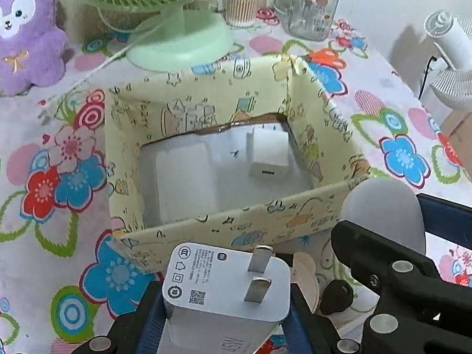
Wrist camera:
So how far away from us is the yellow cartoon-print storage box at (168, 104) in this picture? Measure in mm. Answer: 265
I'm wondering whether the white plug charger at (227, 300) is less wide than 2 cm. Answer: No.
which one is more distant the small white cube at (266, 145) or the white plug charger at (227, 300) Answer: small white cube
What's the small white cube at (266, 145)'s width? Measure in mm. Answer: 43
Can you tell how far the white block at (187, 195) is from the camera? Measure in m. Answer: 0.260
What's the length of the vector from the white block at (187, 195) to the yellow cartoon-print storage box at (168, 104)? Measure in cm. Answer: 9.1
